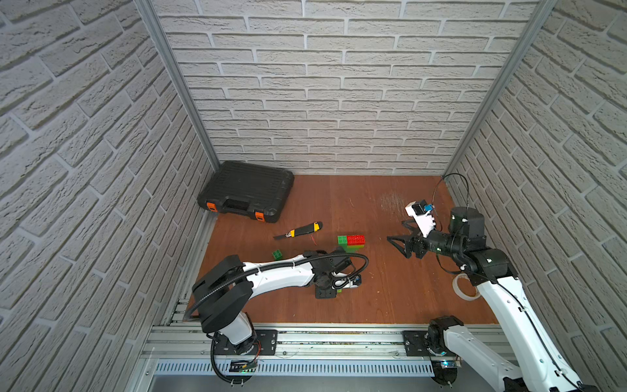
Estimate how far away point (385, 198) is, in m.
1.145
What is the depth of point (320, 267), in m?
0.607
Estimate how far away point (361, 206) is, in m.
1.105
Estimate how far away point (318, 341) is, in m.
0.770
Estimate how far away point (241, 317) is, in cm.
57.5
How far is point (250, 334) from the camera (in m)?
0.641
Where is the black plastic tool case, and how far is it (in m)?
(263, 193), 1.057 m
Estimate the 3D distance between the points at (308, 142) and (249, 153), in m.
0.302
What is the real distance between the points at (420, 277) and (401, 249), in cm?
34.0
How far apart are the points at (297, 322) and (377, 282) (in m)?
0.321
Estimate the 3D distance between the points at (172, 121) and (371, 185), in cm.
89.0
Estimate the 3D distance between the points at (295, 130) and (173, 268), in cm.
74.2
